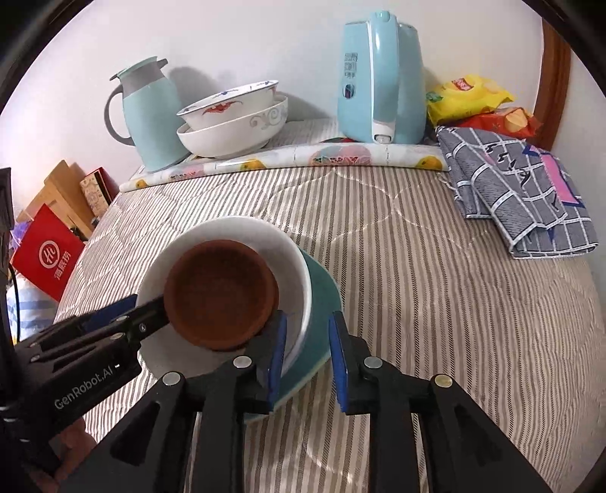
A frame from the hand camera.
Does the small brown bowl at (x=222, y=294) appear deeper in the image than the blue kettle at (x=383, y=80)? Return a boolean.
false
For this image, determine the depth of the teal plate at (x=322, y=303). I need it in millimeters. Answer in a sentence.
The z-distance from the camera to the teal plate at (x=322, y=303) is 151mm.
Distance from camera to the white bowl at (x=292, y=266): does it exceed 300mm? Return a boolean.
false
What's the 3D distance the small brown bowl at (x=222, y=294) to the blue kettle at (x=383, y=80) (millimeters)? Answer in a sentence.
Measured in 3D, the distance from the small brown bowl at (x=222, y=294) to the blue kettle at (x=383, y=80) is 258mm.
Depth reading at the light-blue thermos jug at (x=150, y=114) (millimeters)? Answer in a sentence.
Relative to the camera, the light-blue thermos jug at (x=150, y=114) sits at a depth of 294mm.
